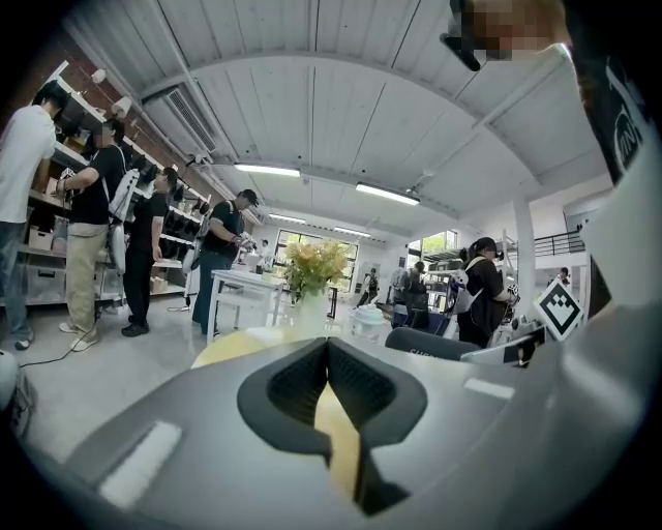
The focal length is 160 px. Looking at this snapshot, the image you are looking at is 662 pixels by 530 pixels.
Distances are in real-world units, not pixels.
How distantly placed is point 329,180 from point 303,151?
734mm

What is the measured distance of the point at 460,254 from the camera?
2.345m

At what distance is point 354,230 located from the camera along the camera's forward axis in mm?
5014

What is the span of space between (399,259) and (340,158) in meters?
3.995

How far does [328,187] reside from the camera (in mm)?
3477

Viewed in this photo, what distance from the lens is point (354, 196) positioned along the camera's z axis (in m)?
3.636

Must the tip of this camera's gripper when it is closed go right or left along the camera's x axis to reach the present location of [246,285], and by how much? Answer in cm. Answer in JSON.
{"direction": "left", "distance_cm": 74.6}

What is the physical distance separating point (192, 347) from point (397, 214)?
4.936 metres

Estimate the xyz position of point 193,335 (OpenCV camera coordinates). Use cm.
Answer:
(-158.5, 85.9, 140.3)

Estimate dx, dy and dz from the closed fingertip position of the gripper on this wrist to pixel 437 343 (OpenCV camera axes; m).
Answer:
(0.151, 0.064, 0.077)

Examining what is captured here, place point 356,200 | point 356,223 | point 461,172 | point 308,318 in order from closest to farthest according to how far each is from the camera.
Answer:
point 308,318, point 461,172, point 356,200, point 356,223

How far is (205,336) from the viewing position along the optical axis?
58.06 inches

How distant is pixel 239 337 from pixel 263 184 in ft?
14.132

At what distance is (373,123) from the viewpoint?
5.288 ft

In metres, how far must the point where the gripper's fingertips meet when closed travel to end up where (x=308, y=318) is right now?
0.284

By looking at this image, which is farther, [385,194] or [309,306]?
[385,194]

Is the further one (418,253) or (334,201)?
(418,253)

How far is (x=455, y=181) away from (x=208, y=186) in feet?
17.145

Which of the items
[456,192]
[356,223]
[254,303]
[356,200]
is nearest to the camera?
[254,303]

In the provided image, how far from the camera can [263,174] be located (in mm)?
3220

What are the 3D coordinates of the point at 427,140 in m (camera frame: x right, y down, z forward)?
(1.372, -1.704, 1.609)

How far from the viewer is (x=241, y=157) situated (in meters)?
2.629

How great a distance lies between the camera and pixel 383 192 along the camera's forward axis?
8.369 feet

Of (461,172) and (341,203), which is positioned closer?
(461,172)

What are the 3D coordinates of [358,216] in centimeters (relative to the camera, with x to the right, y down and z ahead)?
(94.8, -147.4, 478.7)

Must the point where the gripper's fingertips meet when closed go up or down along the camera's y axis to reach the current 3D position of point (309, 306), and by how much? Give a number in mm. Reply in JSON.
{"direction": "down", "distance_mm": 55}

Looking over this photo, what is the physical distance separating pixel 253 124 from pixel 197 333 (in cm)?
306.0
